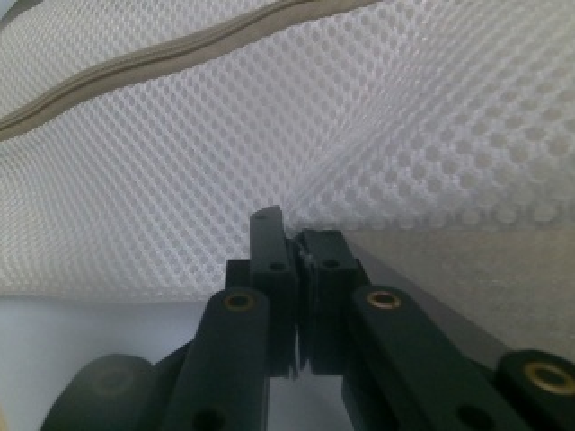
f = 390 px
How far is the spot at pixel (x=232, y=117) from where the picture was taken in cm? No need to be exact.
16
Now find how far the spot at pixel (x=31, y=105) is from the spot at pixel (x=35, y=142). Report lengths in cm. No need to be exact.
2
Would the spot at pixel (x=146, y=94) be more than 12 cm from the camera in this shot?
yes
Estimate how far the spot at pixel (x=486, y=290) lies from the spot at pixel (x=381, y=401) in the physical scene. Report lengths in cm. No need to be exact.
6
